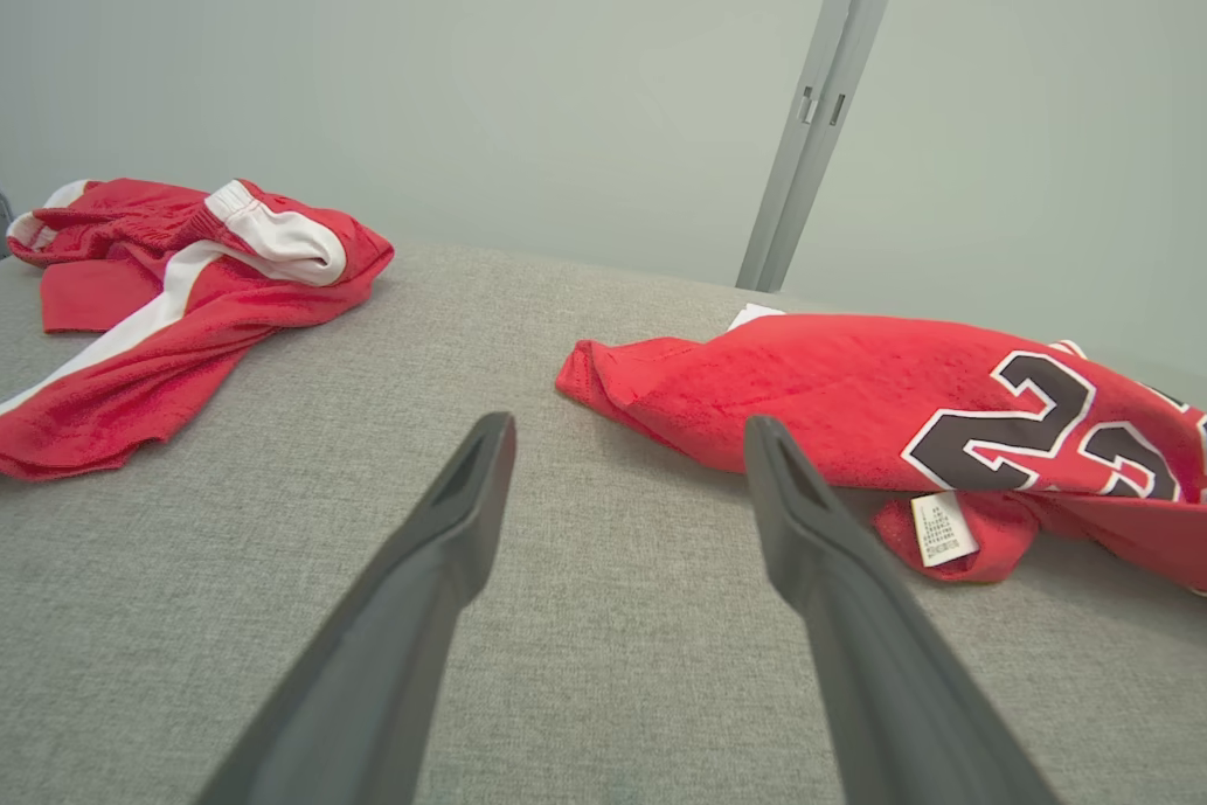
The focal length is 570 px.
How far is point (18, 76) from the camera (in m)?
0.611
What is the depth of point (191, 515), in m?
0.201
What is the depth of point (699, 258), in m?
0.783
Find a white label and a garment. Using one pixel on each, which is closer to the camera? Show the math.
White label: pixel (942, 529), depth ≈ 22.9 cm
Garment: pixel (188, 270), depth ≈ 27.7 cm
Compare the depths: 22.9 < 27.7
Closer to the camera: white label
